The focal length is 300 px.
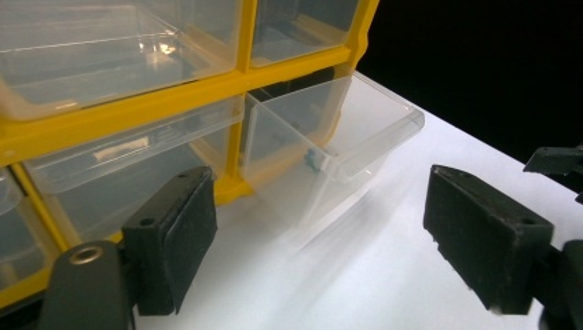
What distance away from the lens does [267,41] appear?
194 millimetres

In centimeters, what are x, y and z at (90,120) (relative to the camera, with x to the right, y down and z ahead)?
(-9.1, -2.0, 13.4)

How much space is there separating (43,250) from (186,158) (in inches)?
3.65

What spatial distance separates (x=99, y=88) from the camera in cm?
13.7

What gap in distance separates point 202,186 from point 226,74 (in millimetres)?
117

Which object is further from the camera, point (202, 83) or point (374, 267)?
point (374, 267)

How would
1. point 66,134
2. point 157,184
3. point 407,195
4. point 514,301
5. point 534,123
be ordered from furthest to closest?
point 534,123, point 407,195, point 157,184, point 66,134, point 514,301

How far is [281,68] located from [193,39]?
7.0 centimetres

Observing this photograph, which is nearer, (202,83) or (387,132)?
(202,83)

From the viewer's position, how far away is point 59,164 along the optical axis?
0.130 metres

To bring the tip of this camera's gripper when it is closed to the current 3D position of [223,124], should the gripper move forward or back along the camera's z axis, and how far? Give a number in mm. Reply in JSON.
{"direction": "forward", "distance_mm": 76}

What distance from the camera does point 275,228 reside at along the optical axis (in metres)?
0.255

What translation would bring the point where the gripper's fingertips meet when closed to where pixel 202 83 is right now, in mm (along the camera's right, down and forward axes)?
(-61, -55, 61)

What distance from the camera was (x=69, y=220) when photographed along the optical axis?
162mm

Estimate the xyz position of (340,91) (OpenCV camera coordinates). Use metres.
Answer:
(0.045, -0.067, 0.272)

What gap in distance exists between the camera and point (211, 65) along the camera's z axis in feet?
0.573

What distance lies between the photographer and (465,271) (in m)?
0.081

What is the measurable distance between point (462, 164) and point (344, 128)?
0.198m

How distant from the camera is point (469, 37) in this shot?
0.627m

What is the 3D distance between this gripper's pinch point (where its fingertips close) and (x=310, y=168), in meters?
0.074

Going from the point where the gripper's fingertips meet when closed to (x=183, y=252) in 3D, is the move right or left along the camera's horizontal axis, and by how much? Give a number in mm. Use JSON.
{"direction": "left", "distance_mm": 36}

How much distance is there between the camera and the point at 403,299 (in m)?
0.235

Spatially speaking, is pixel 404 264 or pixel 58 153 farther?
pixel 404 264

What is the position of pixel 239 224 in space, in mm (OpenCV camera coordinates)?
(-43, 50, 250)

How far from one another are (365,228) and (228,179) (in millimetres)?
132

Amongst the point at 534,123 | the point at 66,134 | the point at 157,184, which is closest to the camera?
the point at 66,134

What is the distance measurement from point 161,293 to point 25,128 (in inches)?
4.05
